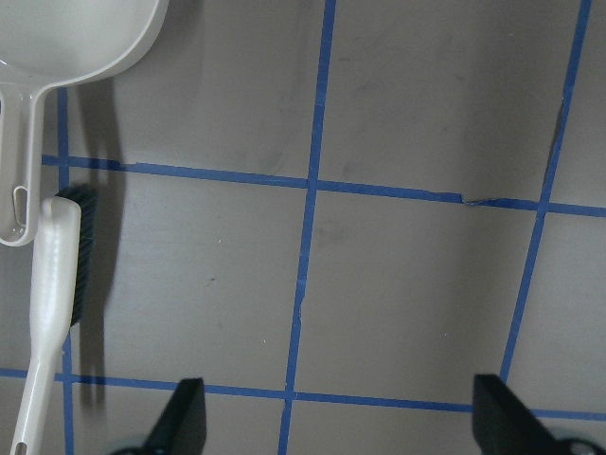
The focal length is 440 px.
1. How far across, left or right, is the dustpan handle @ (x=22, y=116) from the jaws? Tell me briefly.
24.0 centimetres to the left, roughly.
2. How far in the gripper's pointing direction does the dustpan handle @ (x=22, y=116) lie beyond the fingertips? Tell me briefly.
Close to 20.1 centimetres.
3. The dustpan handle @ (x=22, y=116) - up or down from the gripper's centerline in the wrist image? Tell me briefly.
Direction: up.
